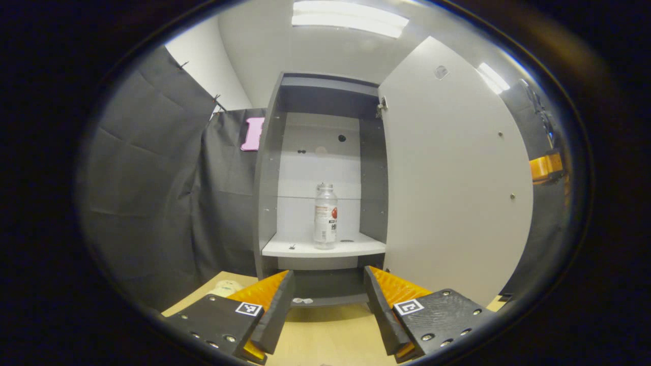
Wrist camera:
depth reading for the surface at x=393, y=283: 100 mm
distant one of the surface at x=423, y=187, the surface at x=220, y=106: the surface at x=220, y=106
camera-nearest of the surface at x=355, y=223 and the surface at x=452, y=249: the surface at x=452, y=249
extra camera distance the surface at x=233, y=180 compared to the surface at x=441, y=92: 779 mm
the surface at x=233, y=180 / the surface at x=441, y=92 distance: 1194 mm
